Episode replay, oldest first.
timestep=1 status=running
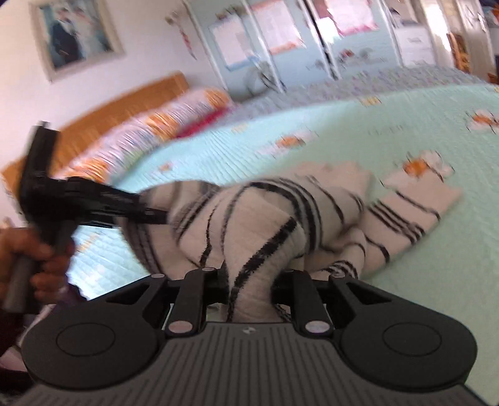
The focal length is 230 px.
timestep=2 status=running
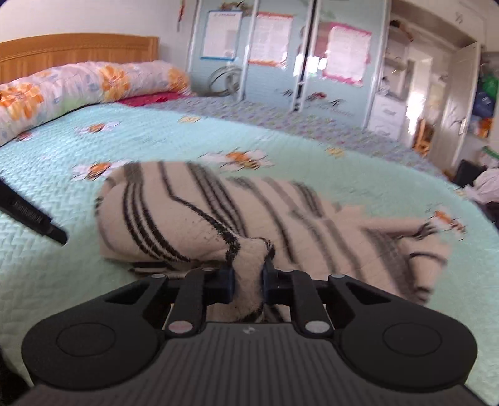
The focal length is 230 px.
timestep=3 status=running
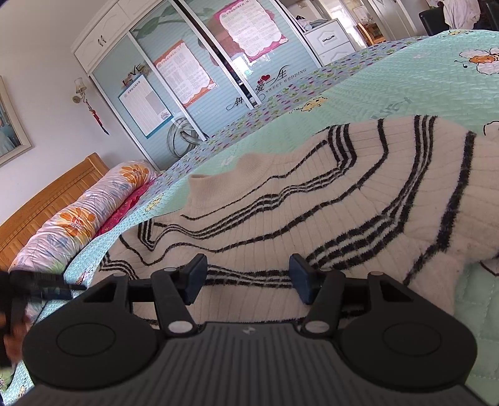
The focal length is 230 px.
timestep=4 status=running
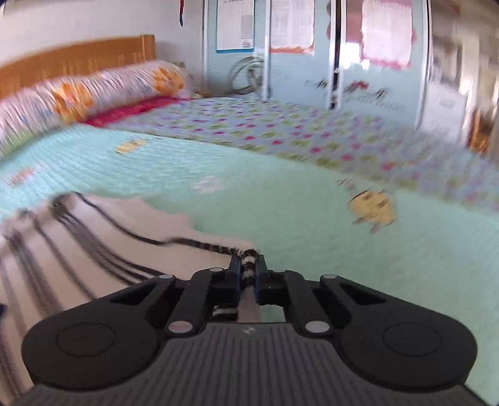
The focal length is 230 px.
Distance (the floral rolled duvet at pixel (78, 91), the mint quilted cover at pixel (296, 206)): 3.4 feet
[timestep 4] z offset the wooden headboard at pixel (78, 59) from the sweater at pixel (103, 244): 2.3 feet
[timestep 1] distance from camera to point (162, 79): 5.6 feet
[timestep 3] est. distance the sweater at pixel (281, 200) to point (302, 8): 9.0 feet
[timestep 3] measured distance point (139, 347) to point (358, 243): 0.4 feet
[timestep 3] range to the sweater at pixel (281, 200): 0.6 feet
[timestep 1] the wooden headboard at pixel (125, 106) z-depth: 4.8 feet
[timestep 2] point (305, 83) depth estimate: 6.9 feet
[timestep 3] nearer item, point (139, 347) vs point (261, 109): Point (139, 347)
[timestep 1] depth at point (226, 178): 2.0 feet
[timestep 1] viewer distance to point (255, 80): 8.0 feet
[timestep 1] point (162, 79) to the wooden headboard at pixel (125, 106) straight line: 1.6 feet
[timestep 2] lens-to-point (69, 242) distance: 0.8 feet
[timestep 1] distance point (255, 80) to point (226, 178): 7.5 feet
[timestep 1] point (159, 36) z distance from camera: 5.9 feet
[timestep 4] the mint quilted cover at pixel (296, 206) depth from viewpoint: 0.9 feet
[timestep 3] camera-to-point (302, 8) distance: 6.0 feet
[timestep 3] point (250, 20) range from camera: 5.4 feet
